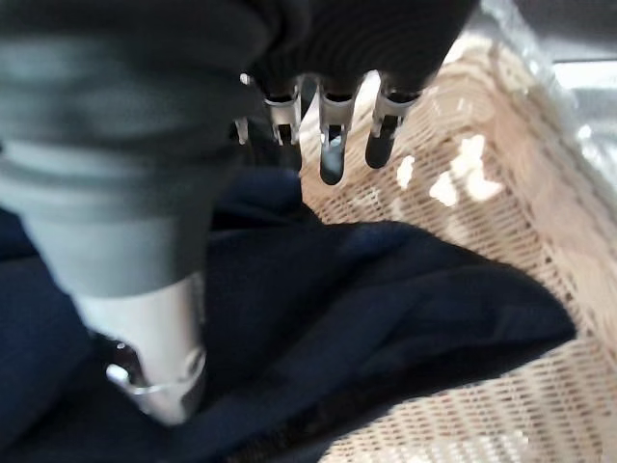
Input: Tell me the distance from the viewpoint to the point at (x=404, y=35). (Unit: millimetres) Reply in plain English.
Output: Roughly 65 mm from the viewpoint.
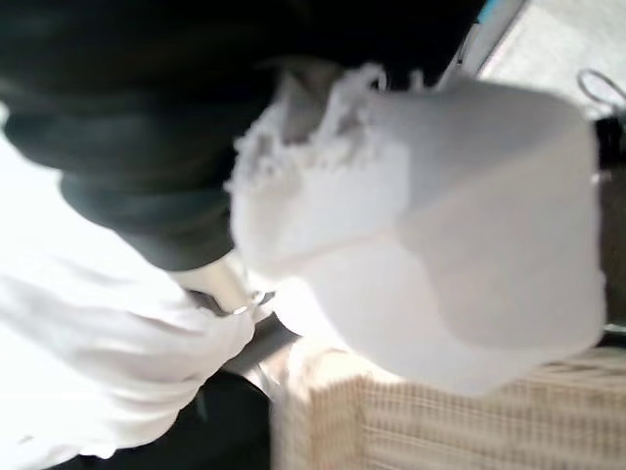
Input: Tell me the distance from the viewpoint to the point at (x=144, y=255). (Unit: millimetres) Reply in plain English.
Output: Roughly 94 mm from the viewpoint.
